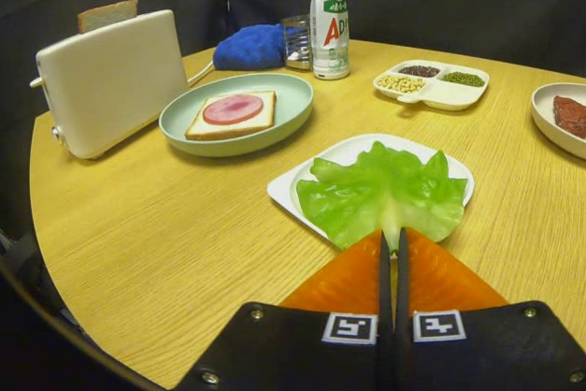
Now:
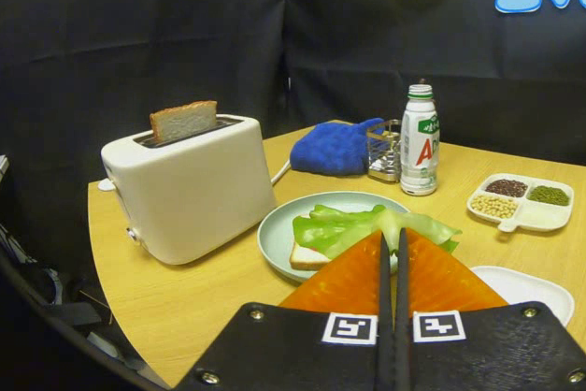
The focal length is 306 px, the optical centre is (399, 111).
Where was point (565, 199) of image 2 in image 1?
[480, 83]
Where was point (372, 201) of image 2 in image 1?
[277, 81]
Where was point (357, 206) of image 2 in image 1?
[262, 87]
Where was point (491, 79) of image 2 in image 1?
out of view
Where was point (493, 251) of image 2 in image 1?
[393, 124]
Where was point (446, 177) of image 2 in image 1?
[361, 65]
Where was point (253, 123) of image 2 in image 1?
[166, 14]
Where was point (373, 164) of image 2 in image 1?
[290, 55]
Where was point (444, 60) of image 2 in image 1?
out of view
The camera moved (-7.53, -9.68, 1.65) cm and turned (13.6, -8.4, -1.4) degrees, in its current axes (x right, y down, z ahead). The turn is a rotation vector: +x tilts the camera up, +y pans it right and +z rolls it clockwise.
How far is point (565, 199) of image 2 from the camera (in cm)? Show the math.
Same point in image 1: (480, 83)
Lens distortion: too large to triangulate
Depth ≈ 41.2 cm
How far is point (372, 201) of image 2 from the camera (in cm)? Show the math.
Same point in image 1: (277, 81)
Lens distortion: too large to triangulate
Depth ≈ 43.4 cm
